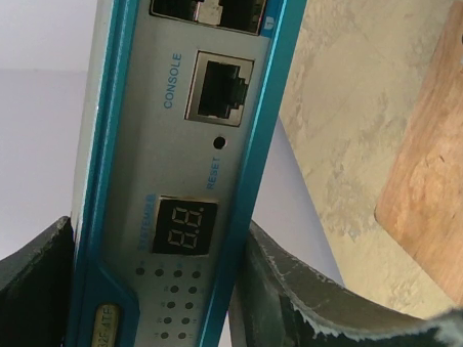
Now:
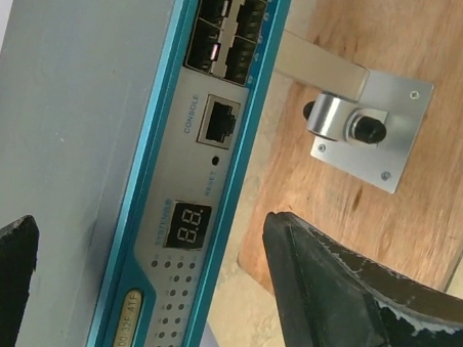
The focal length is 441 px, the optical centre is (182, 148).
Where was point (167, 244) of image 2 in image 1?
[154, 249]
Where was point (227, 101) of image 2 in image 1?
[231, 59]
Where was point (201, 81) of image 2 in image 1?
[183, 33]
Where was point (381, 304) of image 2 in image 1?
on the gripper
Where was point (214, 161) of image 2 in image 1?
[218, 143]
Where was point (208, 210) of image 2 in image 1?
[212, 208]
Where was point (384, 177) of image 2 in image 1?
out of view
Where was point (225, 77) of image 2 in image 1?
[221, 24]
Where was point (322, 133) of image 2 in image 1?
out of view
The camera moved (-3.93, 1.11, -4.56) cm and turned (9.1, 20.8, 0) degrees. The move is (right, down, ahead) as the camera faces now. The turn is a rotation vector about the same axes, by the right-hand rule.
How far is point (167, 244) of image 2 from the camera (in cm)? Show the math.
Same point in image 1: (154, 249)
Lens distortion: small
With the camera's turn undone = (154, 249) rotated by (-9.1, -20.8, 0) degrees = (-25, 341)
Parallax in x = -25 - 167 = -192 px
Pixels from centre = -25 - 182 = -207 px
Depth = (focal length × move right - pixels from centre × move ahead) / parallax = (441 × (-3.93) - (-207) × (-4.56)) / (-192) = (-1733.13 - 943.92) / (-192) = -2677.05 / (-192) = 13.9 cm
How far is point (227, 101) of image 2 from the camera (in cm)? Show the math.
Same point in image 1: (231, 59)
Lens distortion: small
With the camera's turn undone = (231, 59) rotated by (-9.1, -20.8, 0) degrees = (69, 130)
Parallax in x = 69 - 227 = -158 px
Pixels from centre = 69 - 182 = -113 px
Depth = (focal length × move right - pixels from centre × move ahead) / parallax = (441 × (-3.93) - (-113) × (-4.56)) / (-158) = (-1733.13 - 515.28) / (-158) = -2248.41 / (-158) = 14.2 cm
